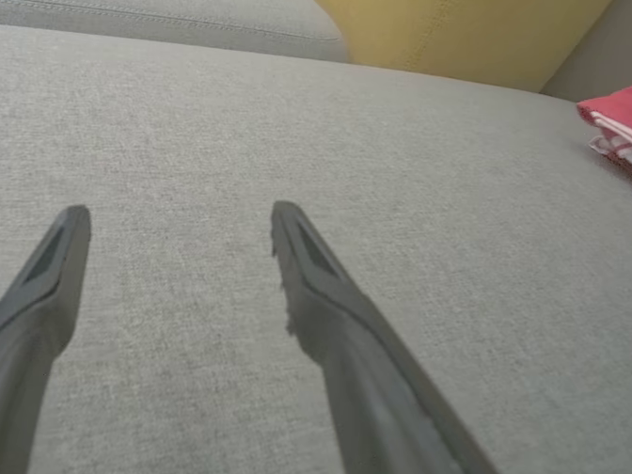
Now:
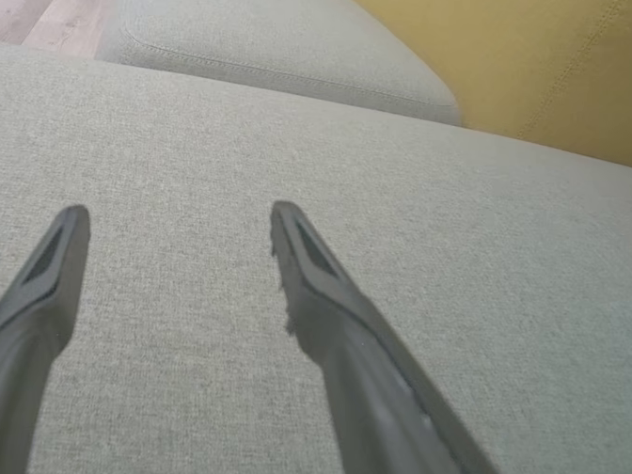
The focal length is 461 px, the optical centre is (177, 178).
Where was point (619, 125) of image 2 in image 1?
[503, 46]
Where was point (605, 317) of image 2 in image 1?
[565, 313]
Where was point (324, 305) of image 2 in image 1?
on the gripper
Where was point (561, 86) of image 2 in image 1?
[448, 7]
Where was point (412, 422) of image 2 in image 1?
on the gripper
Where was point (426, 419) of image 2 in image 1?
on the gripper
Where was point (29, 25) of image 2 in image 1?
out of view
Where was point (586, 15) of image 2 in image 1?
out of view
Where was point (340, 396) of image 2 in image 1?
on the gripper
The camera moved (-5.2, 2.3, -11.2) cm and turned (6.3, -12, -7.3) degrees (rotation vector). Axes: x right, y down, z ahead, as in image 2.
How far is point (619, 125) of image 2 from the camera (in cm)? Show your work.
Match in image 1: (503, 46)
Lens distortion: too large to triangulate
Depth ≈ 62.4 cm
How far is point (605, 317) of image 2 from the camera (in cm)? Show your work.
Match in image 1: (565, 313)
Lens distortion: too large to triangulate
Depth ≈ 26.8 cm
